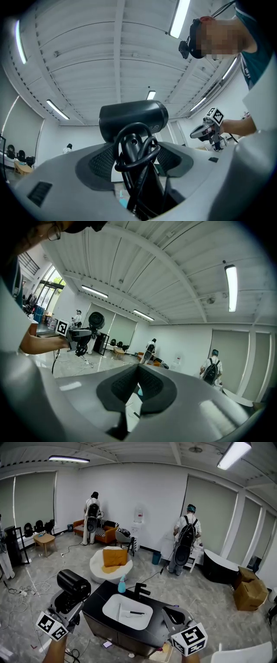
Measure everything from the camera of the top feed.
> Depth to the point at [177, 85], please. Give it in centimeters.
218.0 centimeters.
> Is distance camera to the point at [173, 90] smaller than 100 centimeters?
No.
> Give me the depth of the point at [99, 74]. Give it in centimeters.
137.8 centimeters.
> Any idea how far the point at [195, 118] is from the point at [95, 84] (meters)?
7.171 meters.
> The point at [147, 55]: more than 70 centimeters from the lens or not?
Yes.
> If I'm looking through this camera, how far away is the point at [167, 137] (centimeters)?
398.8 centimeters.
